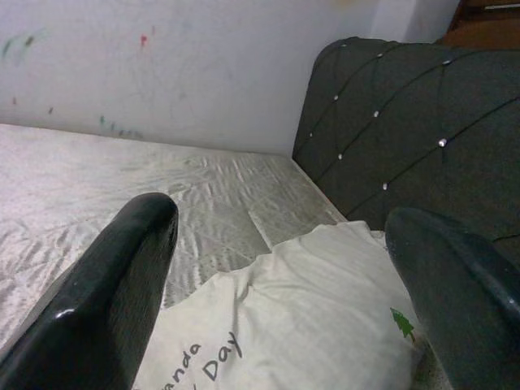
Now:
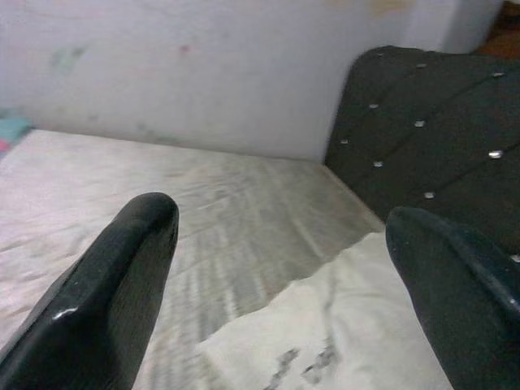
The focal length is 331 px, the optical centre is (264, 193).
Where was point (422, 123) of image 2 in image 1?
[378, 113]
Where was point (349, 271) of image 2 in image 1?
[276, 263]
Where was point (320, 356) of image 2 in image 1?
[223, 350]
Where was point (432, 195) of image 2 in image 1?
[386, 186]
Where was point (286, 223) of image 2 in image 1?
[240, 217]
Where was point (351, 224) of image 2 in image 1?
[309, 217]
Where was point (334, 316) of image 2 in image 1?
[246, 308]
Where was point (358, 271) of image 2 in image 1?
[286, 262]
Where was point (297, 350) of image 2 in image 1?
[202, 344]
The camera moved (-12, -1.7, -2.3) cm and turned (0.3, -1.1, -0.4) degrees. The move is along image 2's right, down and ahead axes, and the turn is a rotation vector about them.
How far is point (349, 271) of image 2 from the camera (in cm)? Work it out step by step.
In image 1: (276, 263)
Lens distortion: small
With the camera's turn undone = (276, 263) rotated by (-0.3, 1.1, 0.4) degrees = (282, 265)
Parallax in x = 282 - 349 = -67 px
Pixels from centre = 282 - 264 = 18 px
Depth = (focal length * move right - pixels from centre * move ahead) / parallax = (331 * (-12) - 18 * (-2.3)) / (-67) = (-3972 - (-41.4)) / (-67) = -3930.6 / (-67) = 58.7 cm
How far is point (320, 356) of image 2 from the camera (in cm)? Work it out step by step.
In image 1: (223, 350)
Lens distortion: small
With the camera's turn undone = (223, 350) rotated by (-0.3, 1.1, 0.4) degrees = (228, 352)
Parallax in x = 228 - 320 = -92 px
Pixels from centre = 228 - 264 = -36 px
Depth = (focal length * move right - pixels from centre * move ahead) / parallax = (331 * (-12) - (-36) * (-2.3)) / (-92) = (-3972 - 82.8) / (-92) = -4054.8 / (-92) = 44.1 cm
